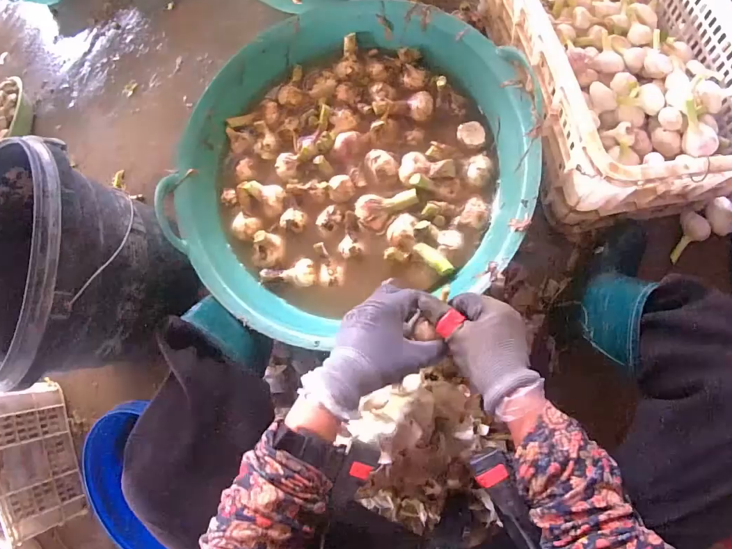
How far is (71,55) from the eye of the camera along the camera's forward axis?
93.0 cm

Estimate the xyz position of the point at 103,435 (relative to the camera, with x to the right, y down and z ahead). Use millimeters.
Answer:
(-370, 216, 484)

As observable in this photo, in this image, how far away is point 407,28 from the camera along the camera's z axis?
23.46 inches

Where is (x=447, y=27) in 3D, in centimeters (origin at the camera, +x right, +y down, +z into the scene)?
(11.4, -36.6, 55.1)

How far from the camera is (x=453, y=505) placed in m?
0.48

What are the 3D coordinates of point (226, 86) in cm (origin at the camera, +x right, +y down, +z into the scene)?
(-23.0, -30.8, 62.8)

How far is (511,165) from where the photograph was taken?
1.784ft

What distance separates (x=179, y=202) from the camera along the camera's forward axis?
1.985 ft

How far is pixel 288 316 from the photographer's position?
0.56 m

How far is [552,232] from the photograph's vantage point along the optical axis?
652mm

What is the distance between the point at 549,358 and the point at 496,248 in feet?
0.74

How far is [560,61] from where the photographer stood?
0.41 meters

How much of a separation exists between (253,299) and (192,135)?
0.30m

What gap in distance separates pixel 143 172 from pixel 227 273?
1.385 feet

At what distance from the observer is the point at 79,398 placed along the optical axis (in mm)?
815

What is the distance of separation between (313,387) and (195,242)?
339 millimetres
